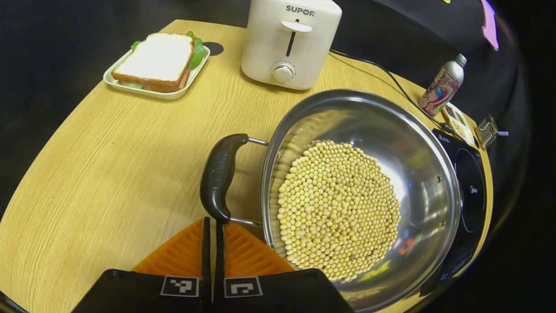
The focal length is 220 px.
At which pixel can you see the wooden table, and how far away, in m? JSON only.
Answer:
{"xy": [107, 167], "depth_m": 0.164}

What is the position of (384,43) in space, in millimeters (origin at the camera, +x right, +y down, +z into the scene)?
(344, -346, 490)

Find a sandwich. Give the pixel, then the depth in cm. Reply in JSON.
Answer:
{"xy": [158, 63], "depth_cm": 21.4}

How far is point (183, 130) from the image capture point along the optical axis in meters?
0.22

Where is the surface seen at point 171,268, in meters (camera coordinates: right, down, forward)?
(-0.046, 0.064, 0.081)

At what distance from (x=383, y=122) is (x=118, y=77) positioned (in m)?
0.34

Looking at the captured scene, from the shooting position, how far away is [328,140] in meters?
0.25

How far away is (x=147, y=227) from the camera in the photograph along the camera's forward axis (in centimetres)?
15.3

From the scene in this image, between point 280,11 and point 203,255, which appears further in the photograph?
point 280,11

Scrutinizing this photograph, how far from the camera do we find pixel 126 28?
0.36 m

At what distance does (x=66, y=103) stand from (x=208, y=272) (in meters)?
0.58

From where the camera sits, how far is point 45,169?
128 mm

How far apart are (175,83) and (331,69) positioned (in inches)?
12.00

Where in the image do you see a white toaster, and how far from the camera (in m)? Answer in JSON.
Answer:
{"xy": [289, 34], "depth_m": 0.217}

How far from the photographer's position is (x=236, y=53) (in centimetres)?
32.6

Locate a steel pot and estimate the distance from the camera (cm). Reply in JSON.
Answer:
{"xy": [394, 155], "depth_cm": 26.1}

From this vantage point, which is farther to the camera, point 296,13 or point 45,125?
point 45,125

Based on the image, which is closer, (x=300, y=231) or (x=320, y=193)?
(x=300, y=231)

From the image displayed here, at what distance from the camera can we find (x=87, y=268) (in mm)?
107

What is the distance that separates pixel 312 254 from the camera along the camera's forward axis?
0.586 feet

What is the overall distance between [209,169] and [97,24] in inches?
21.06
